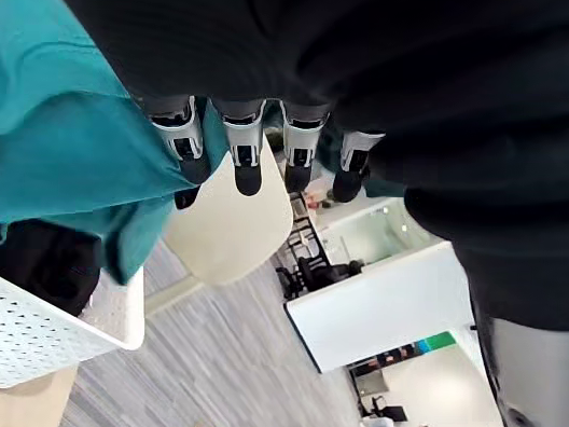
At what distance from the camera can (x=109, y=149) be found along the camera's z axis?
18.3cm

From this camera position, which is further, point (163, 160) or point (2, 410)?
point (2, 410)

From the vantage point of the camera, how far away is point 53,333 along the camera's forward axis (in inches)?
9.65

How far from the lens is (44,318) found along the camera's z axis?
0.230 metres

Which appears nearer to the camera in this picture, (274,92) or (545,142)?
(545,142)

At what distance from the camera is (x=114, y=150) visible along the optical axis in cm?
18.3

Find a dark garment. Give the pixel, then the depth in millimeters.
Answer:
[41, 263], 312 millimeters

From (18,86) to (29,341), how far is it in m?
0.187

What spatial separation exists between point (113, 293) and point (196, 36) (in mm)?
359

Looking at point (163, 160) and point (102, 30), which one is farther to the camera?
point (163, 160)

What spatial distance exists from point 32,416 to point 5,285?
0.198 m

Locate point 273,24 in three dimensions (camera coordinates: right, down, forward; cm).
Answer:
(-0.2, -3.3, 5.8)

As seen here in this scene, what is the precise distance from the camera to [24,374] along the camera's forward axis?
0.278 meters

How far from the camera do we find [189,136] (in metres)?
0.119

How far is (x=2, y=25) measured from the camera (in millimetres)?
149

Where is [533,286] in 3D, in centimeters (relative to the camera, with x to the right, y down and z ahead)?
(6.6, 1.9, 8.1)

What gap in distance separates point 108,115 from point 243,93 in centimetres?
12.5

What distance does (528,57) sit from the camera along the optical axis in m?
0.043

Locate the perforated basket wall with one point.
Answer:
(18, 332)
